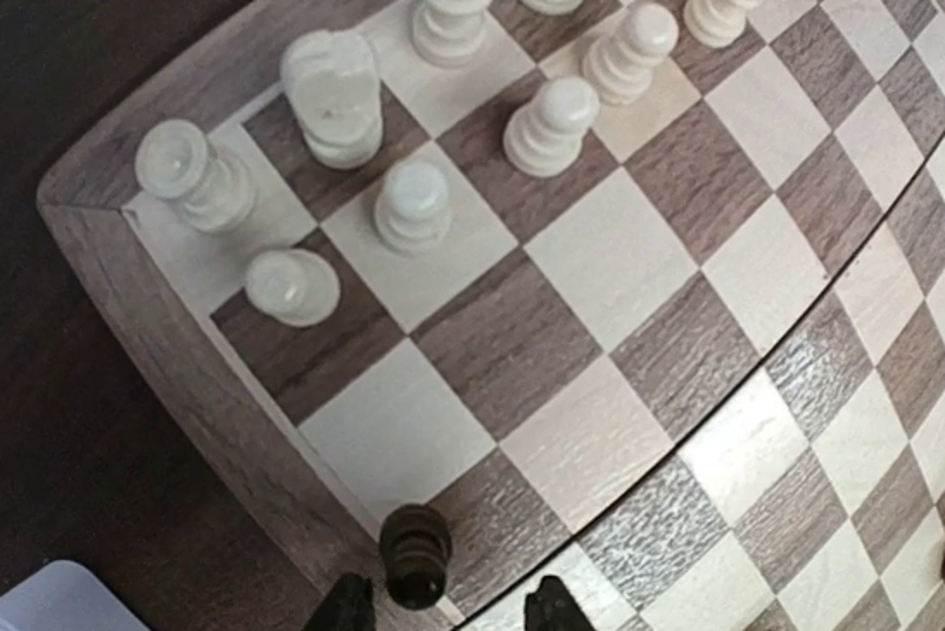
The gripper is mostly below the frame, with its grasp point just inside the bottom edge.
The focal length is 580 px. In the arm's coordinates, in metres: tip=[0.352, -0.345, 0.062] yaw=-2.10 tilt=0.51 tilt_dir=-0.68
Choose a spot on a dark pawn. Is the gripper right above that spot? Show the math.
Dark pawn: pixel (415, 541)
Going straight down, the gripper lands at: (450, 601)
Gap right in the image ≈ -0.006 m
Gap up in the image ≈ 0.008 m
Image right, in the arm's axes = (cos(yaw), sin(yaw)) = (cos(-2.10), sin(-2.10)) = (-0.505, -0.863)
Image up, in the arm's axes = (-sin(yaw), cos(yaw)) = (0.863, -0.505)
Move = gap right × image right + gap up × image up = -0.006 × (-0.505, -0.863) + 0.008 × (0.863, -0.505) = (0.010, 0.001) m
New position = tip + move = (0.352, -0.345) + (0.010, 0.001) = (0.362, -0.344) m
Distance to move = √(0.010² + 0.001²) = 0.010 m
Lined up (within 0.02 m)? 0.010 < 0.02, so yes
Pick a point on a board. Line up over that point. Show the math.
Board: pixel (522, 377)
Going straight down, the gripper lands at: (450, 601)
Gap right in the image ≈ 0.018 m
Gap up in the image ≈ 0.039 m
Image right, in the arm's axes = (cos(yaw), sin(yaw)) = (cos(-2.10), sin(-2.10)) = (-0.505, -0.863)
Image up, in the arm's axes = (-sin(yaw), cos(yaw)) = (0.863, -0.505)
Move = gap right × image right + gap up × image up = 0.018 × (-0.505, -0.863) + 0.039 × (0.863, -0.505) = (0.025, -0.035) m
New position = tip + move = (0.352, -0.345) + (0.025, -0.035) = (0.377, -0.380) m
Distance to move = √(0.025² + (-0.035)²) = 0.043 m
Lined up before moving (within 0.02 m)? 0.043 ≥ 0.02, so no
